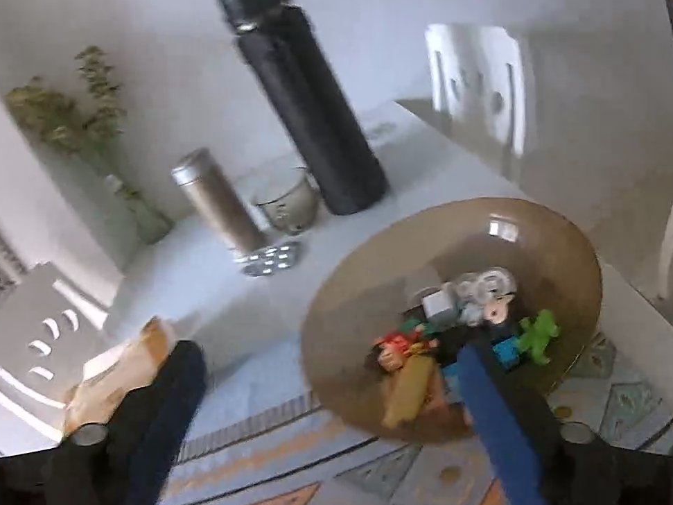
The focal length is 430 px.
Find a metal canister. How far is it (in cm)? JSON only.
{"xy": [198, 173], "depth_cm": 64.4}
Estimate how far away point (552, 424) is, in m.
0.075
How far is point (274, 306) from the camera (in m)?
0.577
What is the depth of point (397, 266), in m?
0.459
